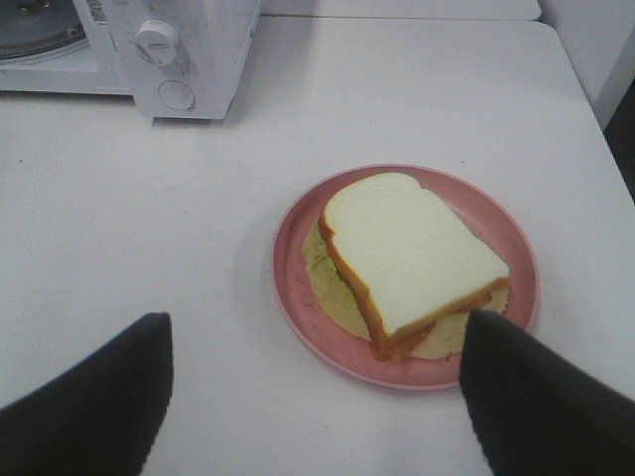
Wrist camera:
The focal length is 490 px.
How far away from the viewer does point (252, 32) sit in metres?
0.623 m
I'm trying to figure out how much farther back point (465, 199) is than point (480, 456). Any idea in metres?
0.120 m
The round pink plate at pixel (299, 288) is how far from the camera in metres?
0.396 m
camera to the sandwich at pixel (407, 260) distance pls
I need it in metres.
0.362 m
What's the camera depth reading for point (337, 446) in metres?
0.327 m
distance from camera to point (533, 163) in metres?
0.500 m
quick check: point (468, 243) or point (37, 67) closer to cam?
point (468, 243)
